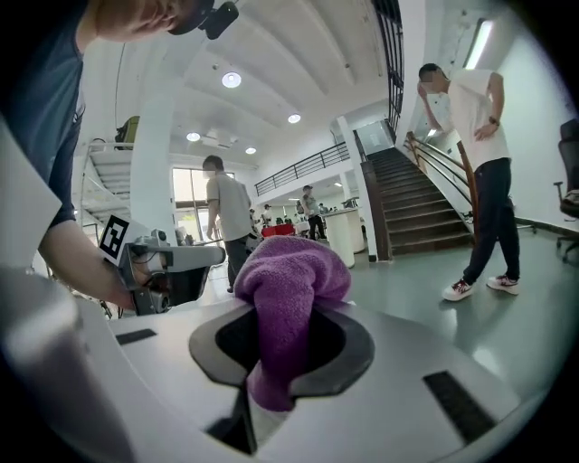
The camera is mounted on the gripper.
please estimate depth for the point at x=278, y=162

6.88 m

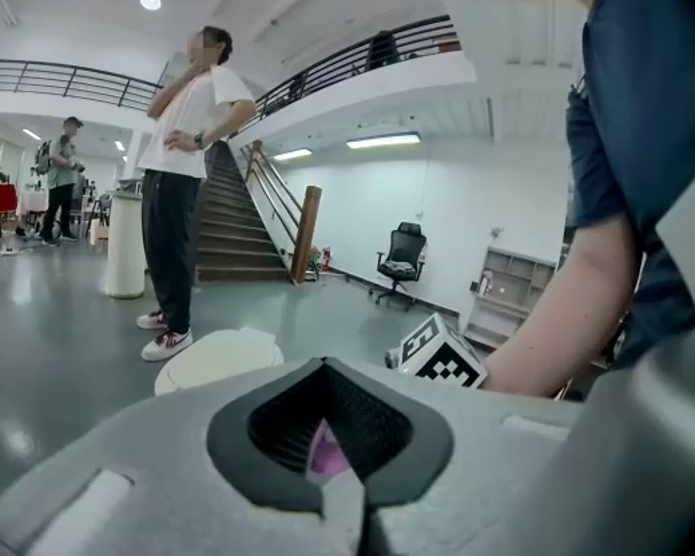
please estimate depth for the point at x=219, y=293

1.64 m

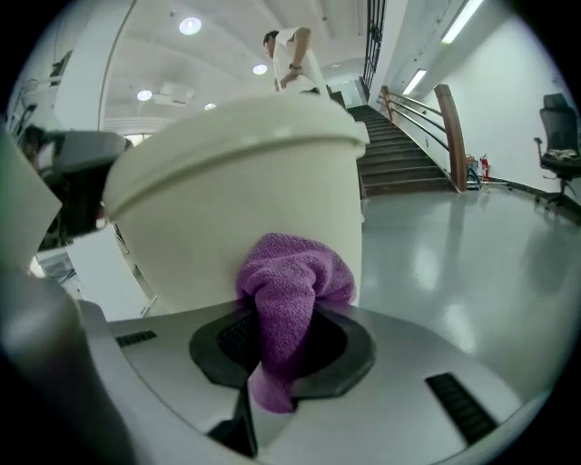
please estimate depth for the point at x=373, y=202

1.28 m

